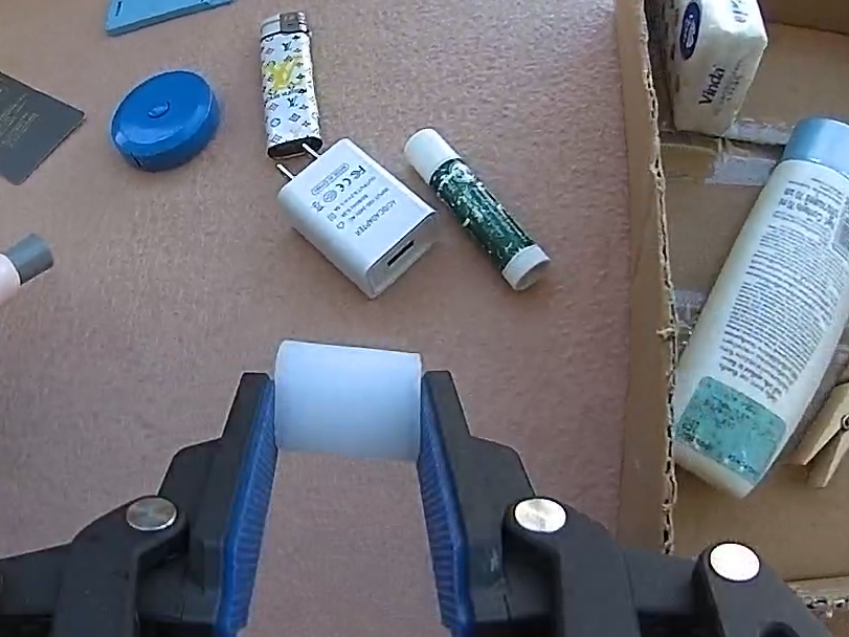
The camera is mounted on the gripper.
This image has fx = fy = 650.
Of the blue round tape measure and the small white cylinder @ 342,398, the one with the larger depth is the blue round tape measure.
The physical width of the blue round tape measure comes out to 49 millimetres.
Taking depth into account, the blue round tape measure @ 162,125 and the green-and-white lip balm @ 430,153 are 118 millimetres apart.
